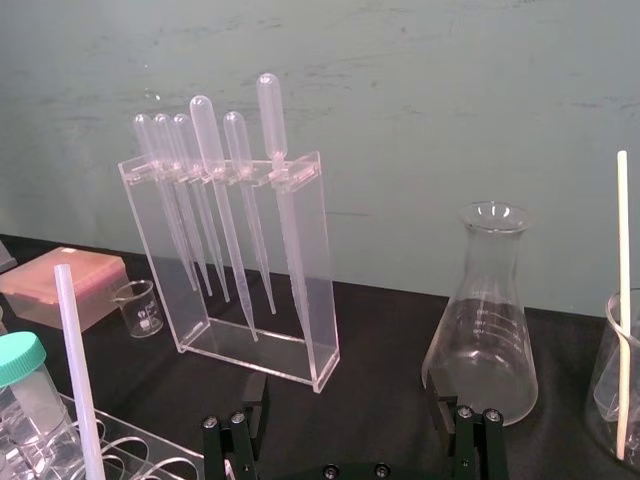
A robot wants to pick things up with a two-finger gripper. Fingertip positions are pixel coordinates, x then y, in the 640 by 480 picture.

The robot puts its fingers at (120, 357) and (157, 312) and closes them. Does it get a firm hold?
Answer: No

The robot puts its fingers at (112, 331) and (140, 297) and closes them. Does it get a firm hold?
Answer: Yes

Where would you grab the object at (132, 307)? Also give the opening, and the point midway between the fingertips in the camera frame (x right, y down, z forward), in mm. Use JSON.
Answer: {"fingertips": [[112, 325], [169, 302]], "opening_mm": 60, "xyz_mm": [-196, 72, 421]}

